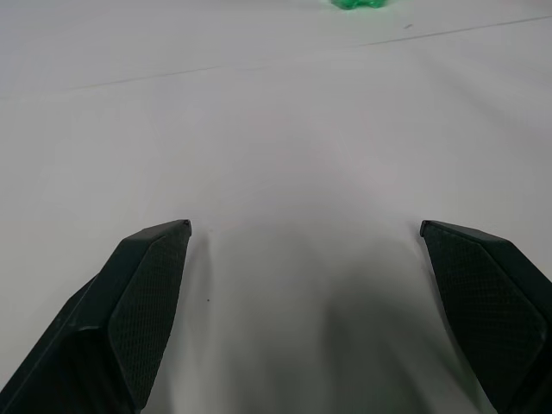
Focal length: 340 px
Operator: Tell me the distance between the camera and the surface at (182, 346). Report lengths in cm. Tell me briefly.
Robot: Around 9.4 centimetres.
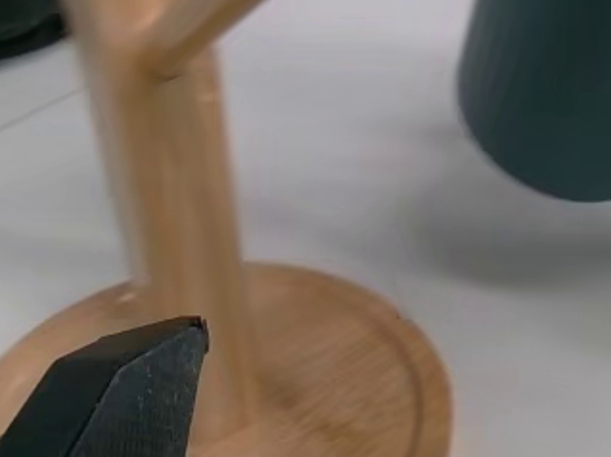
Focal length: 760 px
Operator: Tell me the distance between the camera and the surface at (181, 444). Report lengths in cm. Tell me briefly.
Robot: Around 9.2 centimetres.
